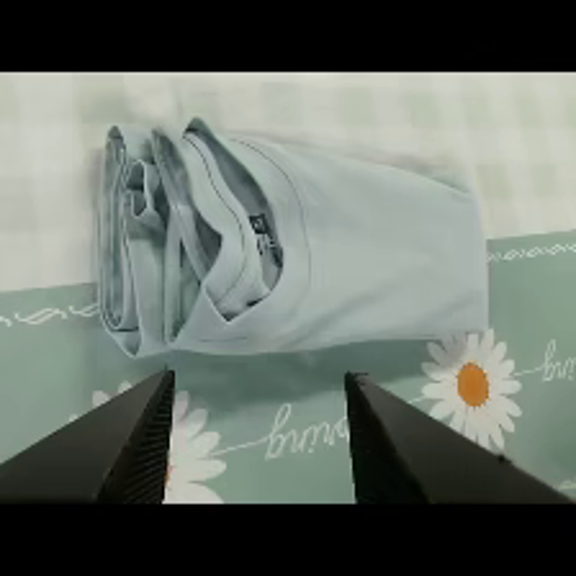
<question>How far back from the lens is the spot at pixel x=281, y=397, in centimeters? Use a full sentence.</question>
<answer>Along the camera's viewing axis, the spot at pixel x=281, y=397 is 46.5cm out.</answer>
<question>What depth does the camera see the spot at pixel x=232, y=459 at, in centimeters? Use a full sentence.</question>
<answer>The distance between the lens and the spot at pixel x=232, y=459 is 43.7cm.</answer>
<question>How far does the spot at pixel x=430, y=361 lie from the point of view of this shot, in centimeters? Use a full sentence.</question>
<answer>The spot at pixel x=430, y=361 appears at a camera distance of 53.7cm.</answer>
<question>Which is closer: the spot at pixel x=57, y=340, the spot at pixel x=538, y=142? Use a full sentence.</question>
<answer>Of the spot at pixel x=57, y=340 and the spot at pixel x=538, y=142, the lower depth value goes to the spot at pixel x=57, y=340.</answer>
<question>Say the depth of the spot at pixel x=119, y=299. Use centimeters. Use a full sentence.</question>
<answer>Along the camera's viewing axis, the spot at pixel x=119, y=299 is 41.7cm out.</answer>
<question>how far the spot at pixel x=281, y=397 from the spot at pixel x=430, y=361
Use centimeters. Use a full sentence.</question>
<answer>Taking depth into account, the spot at pixel x=281, y=397 and the spot at pixel x=430, y=361 are 15.1cm apart.</answer>
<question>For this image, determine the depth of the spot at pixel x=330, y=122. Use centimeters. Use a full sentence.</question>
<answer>The distance between the camera and the spot at pixel x=330, y=122 comes out to 54.0cm.</answer>
